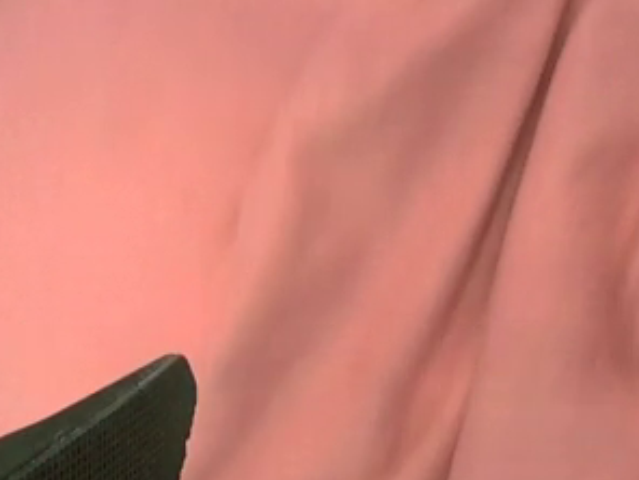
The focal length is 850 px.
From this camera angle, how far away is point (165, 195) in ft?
0.926

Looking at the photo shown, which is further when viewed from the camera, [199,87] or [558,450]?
[199,87]

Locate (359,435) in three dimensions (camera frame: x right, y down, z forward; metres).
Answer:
(0.013, 0.060, 0.261)

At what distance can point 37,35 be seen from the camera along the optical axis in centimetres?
29.8

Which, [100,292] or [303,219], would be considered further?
[100,292]

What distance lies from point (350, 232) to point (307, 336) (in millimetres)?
35

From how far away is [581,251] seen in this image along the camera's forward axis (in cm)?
24.0

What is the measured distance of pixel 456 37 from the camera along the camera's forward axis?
0.253 metres

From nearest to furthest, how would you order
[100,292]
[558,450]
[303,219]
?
1. [558,450]
2. [303,219]
3. [100,292]

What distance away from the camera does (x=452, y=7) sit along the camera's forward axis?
0.254 m

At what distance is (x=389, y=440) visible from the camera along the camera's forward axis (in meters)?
0.258

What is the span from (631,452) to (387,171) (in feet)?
0.362

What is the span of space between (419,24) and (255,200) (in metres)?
0.074

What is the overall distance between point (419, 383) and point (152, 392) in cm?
13.7

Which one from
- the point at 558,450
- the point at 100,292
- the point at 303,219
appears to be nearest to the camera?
the point at 558,450

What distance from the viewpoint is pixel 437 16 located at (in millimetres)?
255

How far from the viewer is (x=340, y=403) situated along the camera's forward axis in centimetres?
26.3

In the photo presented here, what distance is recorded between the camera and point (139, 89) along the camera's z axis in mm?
286

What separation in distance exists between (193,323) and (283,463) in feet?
0.174

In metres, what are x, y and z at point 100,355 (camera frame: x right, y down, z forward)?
(-0.071, 0.038, 0.289)

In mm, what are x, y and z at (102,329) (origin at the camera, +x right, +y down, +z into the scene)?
(-70, 30, 289)

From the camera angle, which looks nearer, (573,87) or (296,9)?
(573,87)

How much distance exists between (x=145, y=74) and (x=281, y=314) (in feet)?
0.294
